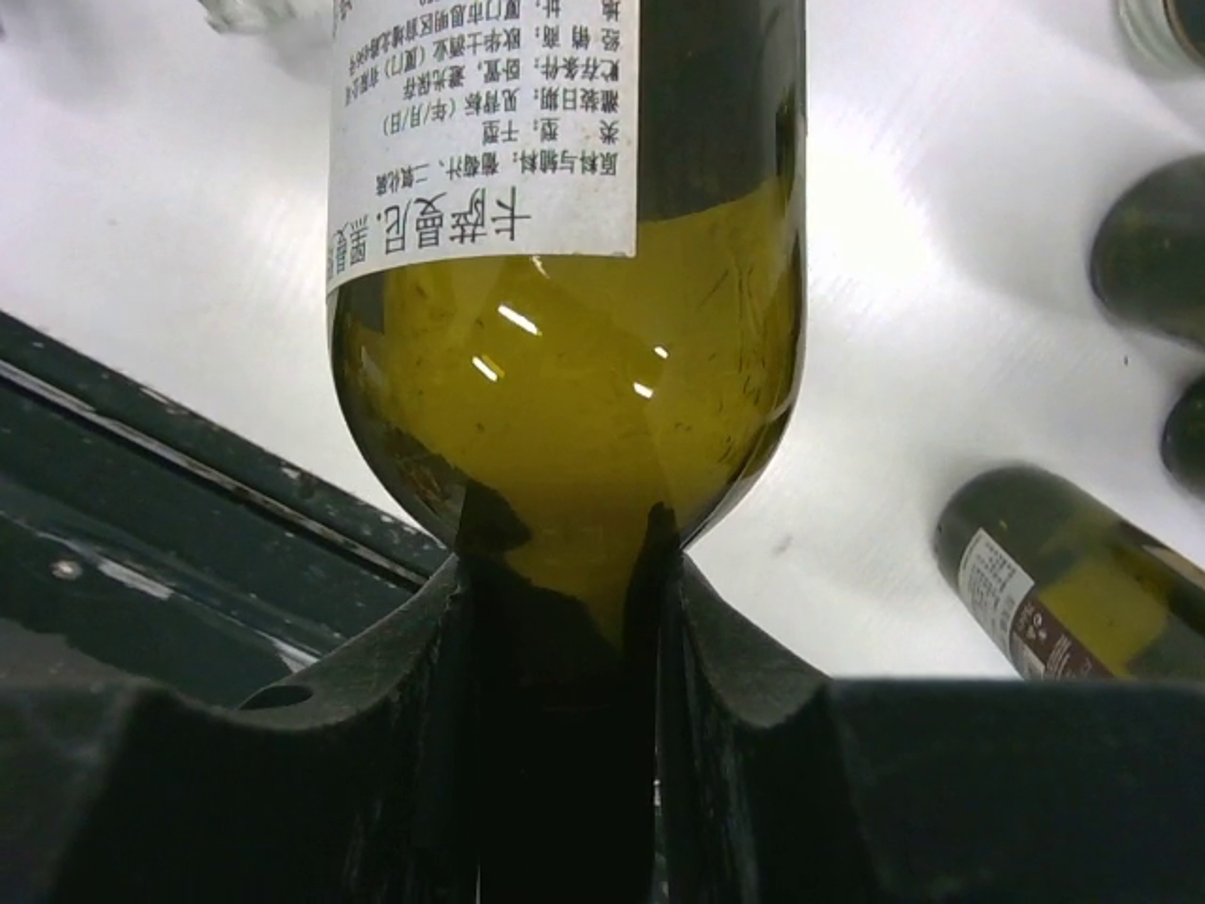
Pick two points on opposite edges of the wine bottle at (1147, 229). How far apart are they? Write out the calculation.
Actual size ≈ 6.4 cm
Edge pixels: (1147, 176), (1147, 328)
Size in the image = 328 - 176 = 152 px
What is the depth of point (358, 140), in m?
0.094
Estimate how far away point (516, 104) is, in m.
0.084
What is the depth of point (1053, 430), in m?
0.350
